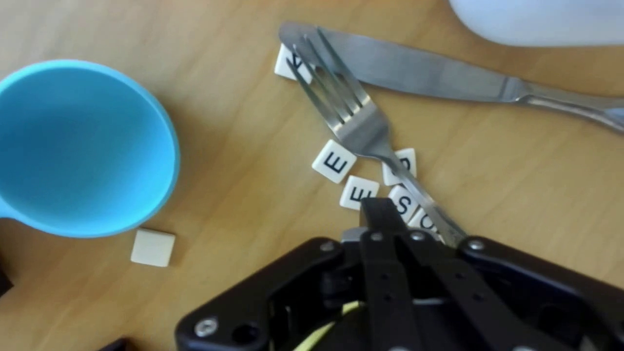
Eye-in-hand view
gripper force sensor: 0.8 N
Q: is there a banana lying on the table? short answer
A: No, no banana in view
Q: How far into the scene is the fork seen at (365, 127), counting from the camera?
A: 18.8 cm.
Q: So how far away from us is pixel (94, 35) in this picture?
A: 15.7 cm.
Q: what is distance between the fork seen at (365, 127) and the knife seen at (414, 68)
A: 3.9 cm.
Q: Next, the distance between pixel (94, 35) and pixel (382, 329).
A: 16.7 cm.
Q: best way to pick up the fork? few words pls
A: By the handle, tines pointing away
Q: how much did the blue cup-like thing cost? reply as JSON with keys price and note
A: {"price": null, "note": "can't tell the price from a photo"}
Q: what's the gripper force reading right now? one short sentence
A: The gripper force sensor reads 0.8 N.
